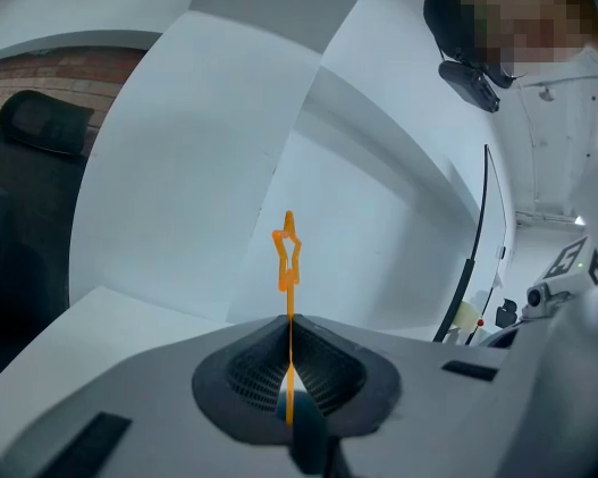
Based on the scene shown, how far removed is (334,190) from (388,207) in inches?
11.68

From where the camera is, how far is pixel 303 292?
2.043 ft

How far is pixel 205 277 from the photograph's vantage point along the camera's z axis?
0.313 meters

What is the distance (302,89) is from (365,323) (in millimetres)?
958

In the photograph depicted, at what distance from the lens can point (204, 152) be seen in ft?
0.905

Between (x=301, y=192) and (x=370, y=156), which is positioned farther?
(x=370, y=156)

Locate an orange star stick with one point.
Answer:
[287,259]

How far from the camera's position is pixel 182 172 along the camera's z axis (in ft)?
0.875

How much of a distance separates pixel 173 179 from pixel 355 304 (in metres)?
0.797

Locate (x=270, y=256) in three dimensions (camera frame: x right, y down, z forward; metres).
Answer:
(-0.091, 0.056, 0.547)

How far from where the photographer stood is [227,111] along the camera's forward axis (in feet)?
0.904

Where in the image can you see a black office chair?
(11, 229)

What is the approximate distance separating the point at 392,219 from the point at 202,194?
29.64 inches

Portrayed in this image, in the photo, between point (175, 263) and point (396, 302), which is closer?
point (175, 263)

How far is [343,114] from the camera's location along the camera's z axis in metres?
0.532

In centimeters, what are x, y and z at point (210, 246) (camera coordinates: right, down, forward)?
(-17.2, 1.6, 30.8)

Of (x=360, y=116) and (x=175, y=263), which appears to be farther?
(x=360, y=116)

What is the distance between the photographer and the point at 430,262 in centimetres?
93.6

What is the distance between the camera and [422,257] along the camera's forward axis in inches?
34.87
